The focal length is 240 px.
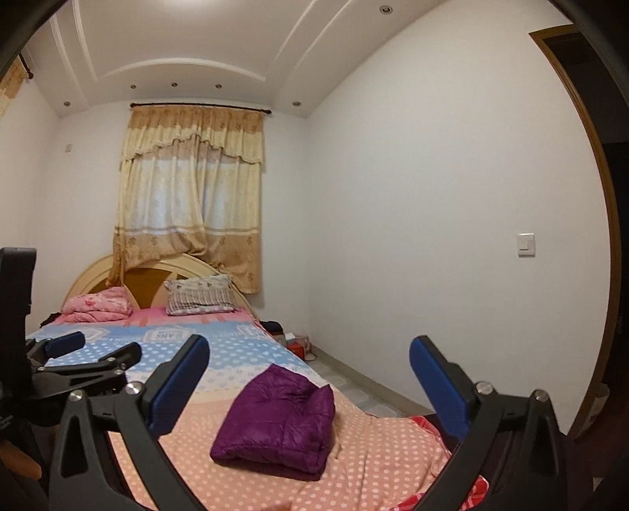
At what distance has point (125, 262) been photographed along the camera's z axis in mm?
1677

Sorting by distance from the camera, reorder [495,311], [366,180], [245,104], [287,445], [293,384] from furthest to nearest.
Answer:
[245,104] > [366,180] > [495,311] > [293,384] > [287,445]

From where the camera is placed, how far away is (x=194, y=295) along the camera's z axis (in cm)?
179.9

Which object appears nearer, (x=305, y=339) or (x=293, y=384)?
(x=293, y=384)

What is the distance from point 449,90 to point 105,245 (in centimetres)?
286.8

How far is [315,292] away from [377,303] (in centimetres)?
88.6

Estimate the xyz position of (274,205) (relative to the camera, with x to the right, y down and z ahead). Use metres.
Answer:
(-0.335, -0.642, 2.410)

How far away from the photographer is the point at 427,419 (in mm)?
438

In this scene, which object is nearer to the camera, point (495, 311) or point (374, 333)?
point (495, 311)

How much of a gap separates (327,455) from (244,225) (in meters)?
2.133

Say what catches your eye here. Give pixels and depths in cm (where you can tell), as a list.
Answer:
- purple quilted jacket (279, 422): 39.1 cm
- red checked cloth (411, 502)

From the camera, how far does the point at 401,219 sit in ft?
4.509

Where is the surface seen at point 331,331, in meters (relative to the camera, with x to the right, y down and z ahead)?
(0.220, 0.587, 2.130)

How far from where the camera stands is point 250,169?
226.4 centimetres

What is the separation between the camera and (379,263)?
1.569m

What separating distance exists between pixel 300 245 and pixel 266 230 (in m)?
0.386

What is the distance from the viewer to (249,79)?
1.887 metres

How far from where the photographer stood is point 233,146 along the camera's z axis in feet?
7.115
